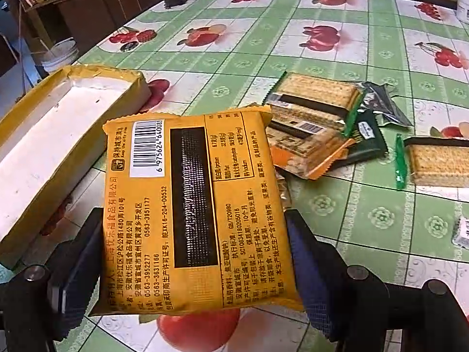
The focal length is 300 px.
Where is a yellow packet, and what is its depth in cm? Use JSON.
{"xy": [192, 224], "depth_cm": 10.3}
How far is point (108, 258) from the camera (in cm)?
9.6
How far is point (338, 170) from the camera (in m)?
0.242
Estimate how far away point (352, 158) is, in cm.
23.2
